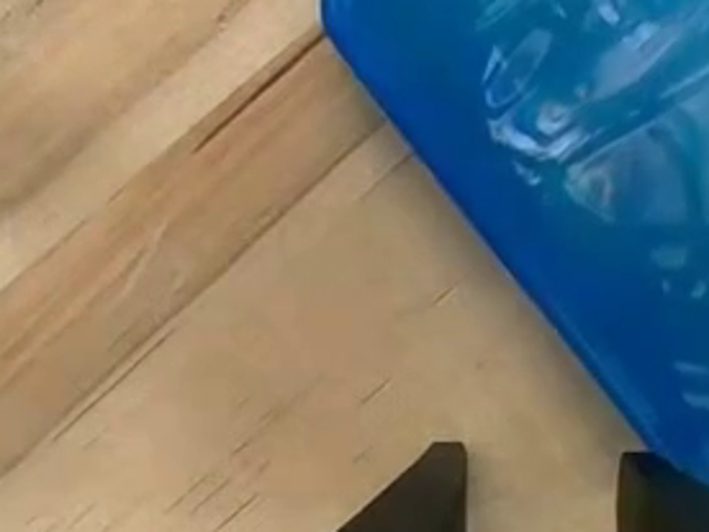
Check whether the distance from the camera to the spot at pixel (271, 337) is below 6 centimetres. Yes or no?
no

Not the pixel distance, the real one: how far is the spot at pixel (669, 361) from the spot at pixel (579, 60)?
3.6 centimetres

Depth of the spot at pixel (471, 250) from the viewer?
9.1 centimetres

Give an estimate of the distance between the spot at pixel (271, 337) and the spot at pixel (471, 250).
2.4 centimetres

